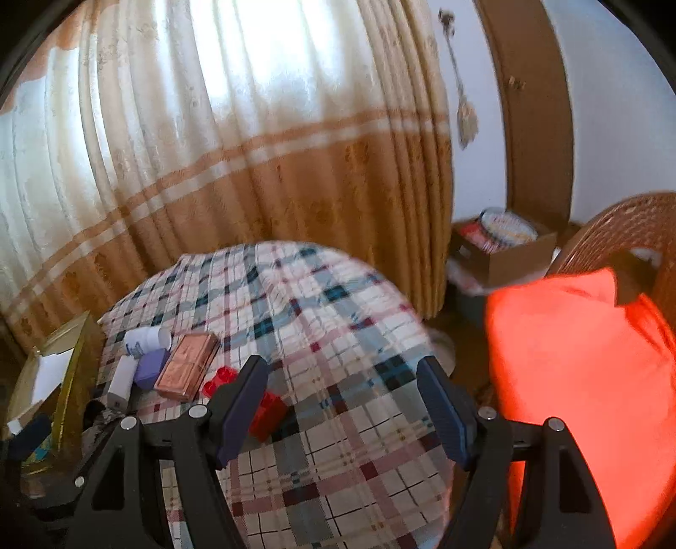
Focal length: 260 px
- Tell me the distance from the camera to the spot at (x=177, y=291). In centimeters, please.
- Approximately 34.4 cm
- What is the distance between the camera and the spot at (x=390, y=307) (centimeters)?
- Approximately 21.4 cm
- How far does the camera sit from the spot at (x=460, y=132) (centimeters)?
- Approximately 75.4 cm
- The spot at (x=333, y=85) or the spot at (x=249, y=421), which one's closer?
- The spot at (x=249, y=421)
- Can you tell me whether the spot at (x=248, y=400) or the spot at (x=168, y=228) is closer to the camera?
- The spot at (x=248, y=400)
